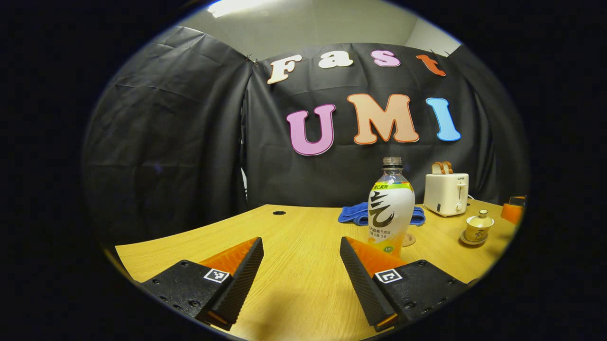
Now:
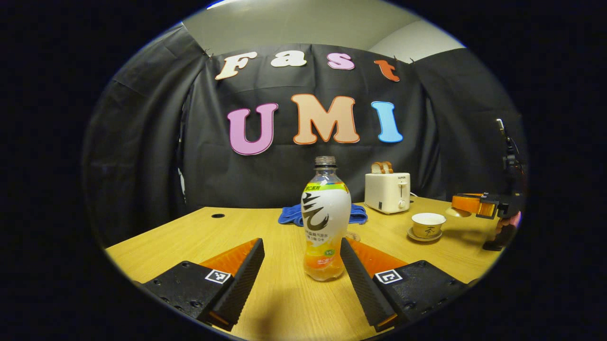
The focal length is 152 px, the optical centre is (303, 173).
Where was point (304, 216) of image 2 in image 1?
[370, 213]
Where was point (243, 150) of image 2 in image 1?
[305, 151]
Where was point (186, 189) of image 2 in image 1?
[248, 188]
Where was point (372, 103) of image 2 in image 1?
[427, 100]
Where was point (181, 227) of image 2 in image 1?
[241, 222]
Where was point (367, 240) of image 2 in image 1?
[422, 242]
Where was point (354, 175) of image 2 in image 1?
[415, 176]
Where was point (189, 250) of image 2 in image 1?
hidden
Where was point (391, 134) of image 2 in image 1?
[450, 132]
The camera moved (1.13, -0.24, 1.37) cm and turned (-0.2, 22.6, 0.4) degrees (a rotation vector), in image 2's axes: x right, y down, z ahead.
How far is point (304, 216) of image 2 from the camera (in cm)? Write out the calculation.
In image 1: (370, 213)
Lens distortion: too large to triangulate
Depth: about 17.0 cm
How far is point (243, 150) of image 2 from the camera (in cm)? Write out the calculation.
In image 1: (305, 151)
Lens distortion: small
Without the rotation = (305, 151) rotated by (0.2, -22.6, -0.4) degrees = (242, 149)
Shift in x = 242 - 243 = -1 px, too small to triangulate
Depth: about 74.5 cm
